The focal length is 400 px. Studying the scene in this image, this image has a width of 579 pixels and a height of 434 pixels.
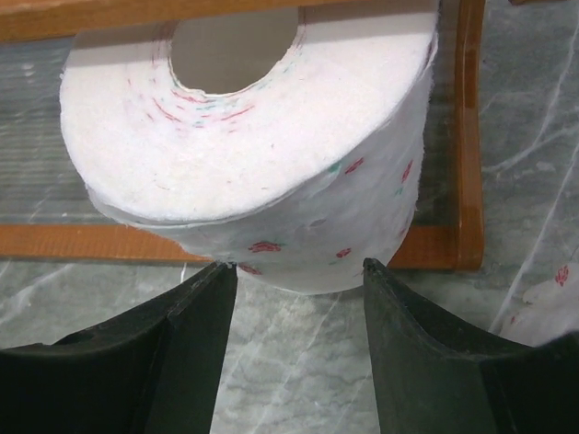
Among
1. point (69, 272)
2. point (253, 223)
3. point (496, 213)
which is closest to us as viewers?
point (253, 223)

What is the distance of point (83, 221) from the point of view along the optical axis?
275mm

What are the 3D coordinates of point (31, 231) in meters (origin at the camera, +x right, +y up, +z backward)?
(-0.163, -0.009, -0.261)

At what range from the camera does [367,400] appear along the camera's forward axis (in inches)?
7.99

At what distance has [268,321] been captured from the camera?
0.228 m

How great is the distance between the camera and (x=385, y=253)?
0.157 meters

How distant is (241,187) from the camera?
0.093 metres

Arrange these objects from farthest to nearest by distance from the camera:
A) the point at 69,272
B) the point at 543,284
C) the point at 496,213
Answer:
1. the point at 69,272
2. the point at 496,213
3. the point at 543,284

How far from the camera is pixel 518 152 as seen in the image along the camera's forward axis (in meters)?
0.215

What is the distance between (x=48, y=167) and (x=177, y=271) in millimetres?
135

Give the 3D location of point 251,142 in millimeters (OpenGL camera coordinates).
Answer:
(-9, 18, -97)

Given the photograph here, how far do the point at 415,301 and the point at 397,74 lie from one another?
5.6cm

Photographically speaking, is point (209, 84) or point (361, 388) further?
point (361, 388)

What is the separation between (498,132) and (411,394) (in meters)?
0.196

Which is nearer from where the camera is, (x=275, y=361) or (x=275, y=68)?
(x=275, y=68)

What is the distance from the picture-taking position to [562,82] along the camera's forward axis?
21.8 centimetres

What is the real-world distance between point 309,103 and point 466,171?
113 millimetres

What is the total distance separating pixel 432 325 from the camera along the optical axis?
0.082 m

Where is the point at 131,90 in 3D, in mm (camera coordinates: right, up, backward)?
(-44, 35, -114)

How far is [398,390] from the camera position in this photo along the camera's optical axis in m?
0.083

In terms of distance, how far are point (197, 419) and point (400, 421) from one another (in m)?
0.052

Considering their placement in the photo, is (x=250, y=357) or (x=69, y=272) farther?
(x=69, y=272)
